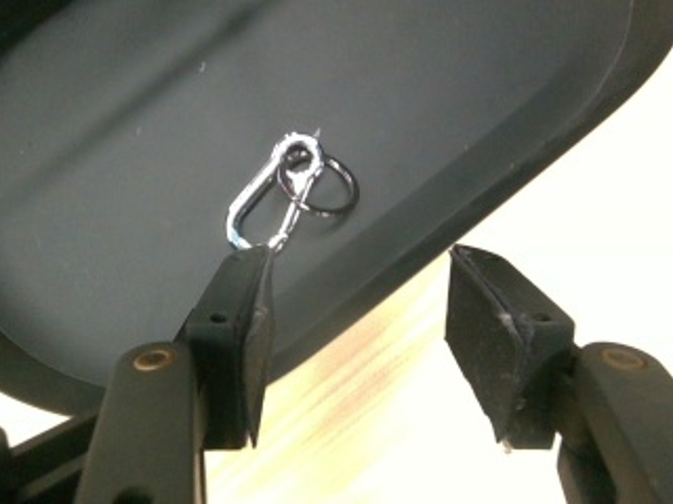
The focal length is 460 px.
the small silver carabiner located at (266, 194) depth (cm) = 16.9
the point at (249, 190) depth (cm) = 16.7
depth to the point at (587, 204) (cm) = 19.0
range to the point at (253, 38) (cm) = 16.9
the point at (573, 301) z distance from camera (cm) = 18.8
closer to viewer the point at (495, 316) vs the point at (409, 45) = point at (495, 316)
